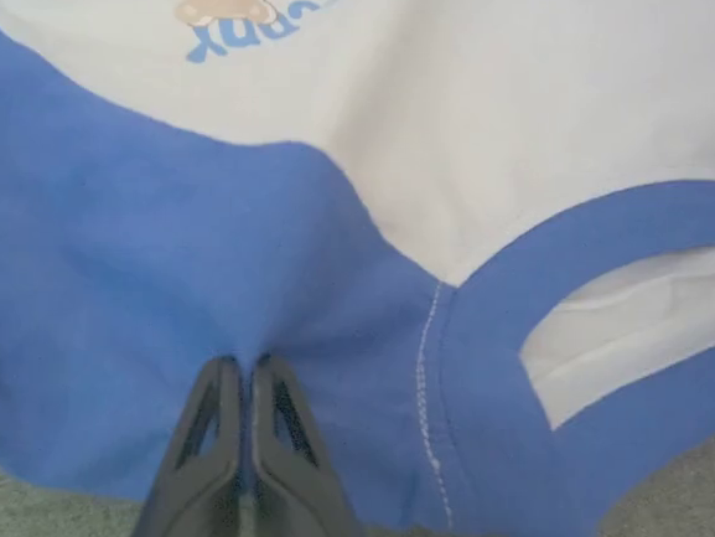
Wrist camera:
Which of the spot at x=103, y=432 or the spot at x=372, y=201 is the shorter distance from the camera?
spot at x=103, y=432

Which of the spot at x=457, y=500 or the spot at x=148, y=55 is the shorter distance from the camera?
spot at x=457, y=500

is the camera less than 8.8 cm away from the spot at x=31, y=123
No.

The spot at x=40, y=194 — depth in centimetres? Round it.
14

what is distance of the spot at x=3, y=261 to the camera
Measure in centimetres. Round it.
13

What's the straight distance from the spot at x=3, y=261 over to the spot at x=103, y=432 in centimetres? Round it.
5

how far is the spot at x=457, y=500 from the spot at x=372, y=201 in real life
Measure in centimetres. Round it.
7

